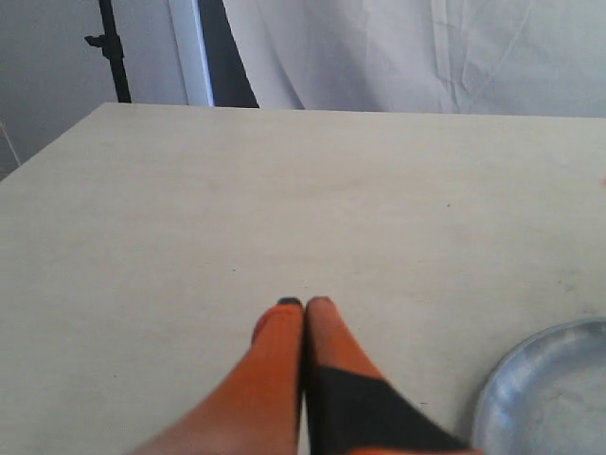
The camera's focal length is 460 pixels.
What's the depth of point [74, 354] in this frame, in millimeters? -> 330
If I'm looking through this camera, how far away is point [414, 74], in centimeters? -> 76.1
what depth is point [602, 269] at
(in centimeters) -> 38.1
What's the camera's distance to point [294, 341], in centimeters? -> 9.2
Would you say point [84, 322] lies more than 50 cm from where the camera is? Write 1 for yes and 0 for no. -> 0
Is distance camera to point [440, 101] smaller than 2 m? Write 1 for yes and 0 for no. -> 1
